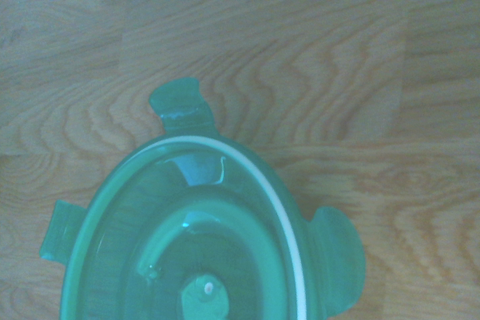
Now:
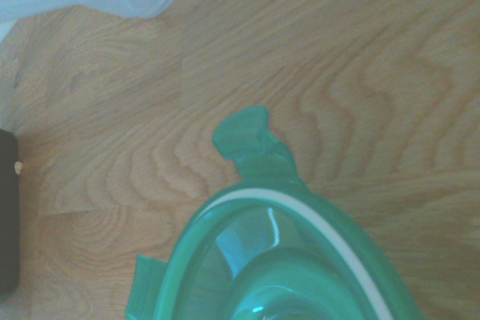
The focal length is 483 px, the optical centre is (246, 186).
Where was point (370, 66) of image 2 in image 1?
[263, 66]
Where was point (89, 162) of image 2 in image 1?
[25, 111]
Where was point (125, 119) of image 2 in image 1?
[65, 77]
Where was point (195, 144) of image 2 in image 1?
[127, 106]
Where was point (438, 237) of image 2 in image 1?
[290, 188]
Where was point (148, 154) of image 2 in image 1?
[83, 110]
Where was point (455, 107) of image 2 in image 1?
[310, 103]
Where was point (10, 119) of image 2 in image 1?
out of view
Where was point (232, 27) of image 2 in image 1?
[167, 16]
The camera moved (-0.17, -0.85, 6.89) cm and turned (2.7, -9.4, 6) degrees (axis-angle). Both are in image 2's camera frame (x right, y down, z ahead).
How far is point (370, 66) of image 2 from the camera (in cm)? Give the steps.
Same point in image 1: (263, 66)
Lens distortion: small
With the camera's turn undone = (263, 66) rotated by (-2.7, 9.4, -6) degrees = (331, 83)
Parallax in x = 331 - 370 = -39 px
Pixels from centre = 331 - 246 = 85 px
Depth = (focal length * move right - pixels from centre * move ahead) / parallax = (483 * (-0.17) - 85 * 6.89) / (-39) = (-82.11 - 585.65) / (-39) = -667.76 / (-39) = 17.1 cm
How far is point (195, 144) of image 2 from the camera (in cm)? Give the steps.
Same point in image 1: (127, 106)
Lens distortion: small
With the camera's turn undone = (127, 106) rotated by (-2.7, 9.4, -6) degrees = (203, 139)
Parallax in x = 203 - 195 = 8 px, too small to triangulate
Depth by eye ~ 26.0 cm
